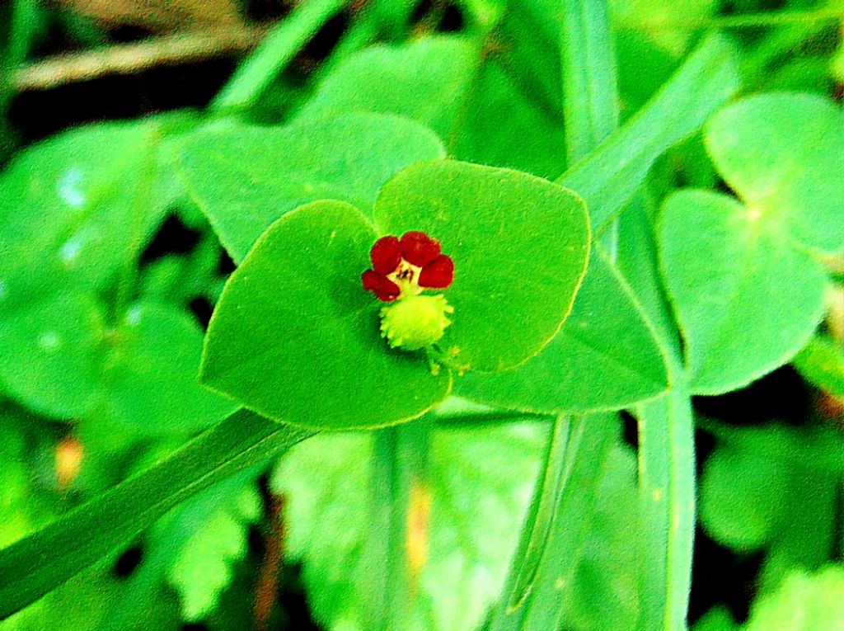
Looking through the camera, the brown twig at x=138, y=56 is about 8.0 centimetres away.
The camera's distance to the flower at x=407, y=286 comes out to 4.7 centimetres.
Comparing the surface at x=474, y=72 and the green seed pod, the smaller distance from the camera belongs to the green seed pod.
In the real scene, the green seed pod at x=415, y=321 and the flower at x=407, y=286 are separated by 0.2 centimetres, point to point.
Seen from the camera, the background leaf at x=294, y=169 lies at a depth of 5.3 centimetres.
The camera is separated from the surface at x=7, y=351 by 6.5 centimetres.
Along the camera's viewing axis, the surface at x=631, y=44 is 7.1 centimetres out.
